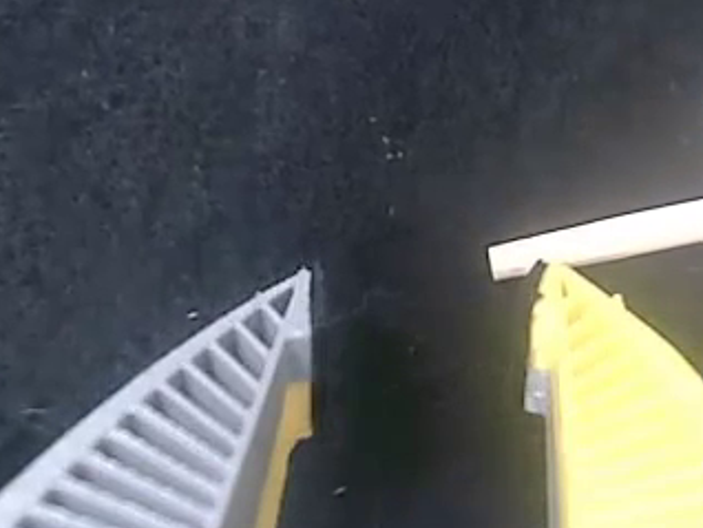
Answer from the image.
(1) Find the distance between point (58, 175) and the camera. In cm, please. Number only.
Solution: 13.5
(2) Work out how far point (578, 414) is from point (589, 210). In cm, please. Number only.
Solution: 3.9
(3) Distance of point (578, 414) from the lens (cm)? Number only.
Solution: 10.2
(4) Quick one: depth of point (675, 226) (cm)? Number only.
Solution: 13.2
